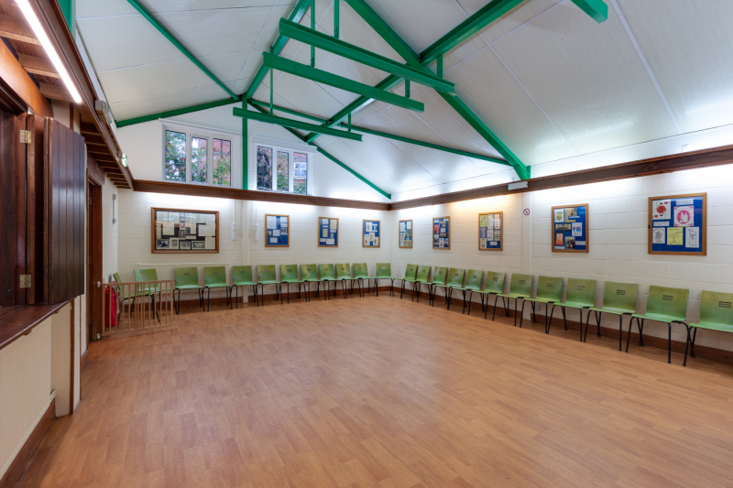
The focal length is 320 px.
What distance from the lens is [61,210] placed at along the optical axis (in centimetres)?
221

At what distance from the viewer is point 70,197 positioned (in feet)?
7.69

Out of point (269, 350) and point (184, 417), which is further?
point (269, 350)

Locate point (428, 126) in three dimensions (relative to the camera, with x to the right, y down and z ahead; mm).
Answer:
(1198, -2273, 6238)

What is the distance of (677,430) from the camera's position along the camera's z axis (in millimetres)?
2590

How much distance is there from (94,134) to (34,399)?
2449 mm

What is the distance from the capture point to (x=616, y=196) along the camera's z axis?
5.10 m

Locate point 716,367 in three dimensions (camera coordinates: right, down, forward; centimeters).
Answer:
(426, 151, 392)

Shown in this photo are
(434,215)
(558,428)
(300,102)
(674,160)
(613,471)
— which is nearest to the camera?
(613,471)

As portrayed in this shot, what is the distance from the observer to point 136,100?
5.88 metres

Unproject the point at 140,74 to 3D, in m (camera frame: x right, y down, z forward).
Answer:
(-3.56, -2.67, 5.07)

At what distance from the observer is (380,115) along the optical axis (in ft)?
21.5

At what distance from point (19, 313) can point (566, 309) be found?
681cm

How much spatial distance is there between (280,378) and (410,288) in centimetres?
620

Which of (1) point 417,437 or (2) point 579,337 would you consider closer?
(1) point 417,437

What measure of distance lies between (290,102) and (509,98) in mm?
4578

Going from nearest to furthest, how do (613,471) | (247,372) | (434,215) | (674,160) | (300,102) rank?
(613,471) → (247,372) → (674,160) → (300,102) → (434,215)

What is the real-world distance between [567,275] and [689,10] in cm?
386

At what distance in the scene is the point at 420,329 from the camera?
5.60 metres

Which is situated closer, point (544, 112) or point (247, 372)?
point (247, 372)

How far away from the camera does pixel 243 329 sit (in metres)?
5.51

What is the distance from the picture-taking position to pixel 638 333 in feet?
15.9

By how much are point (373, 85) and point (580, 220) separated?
431 cm
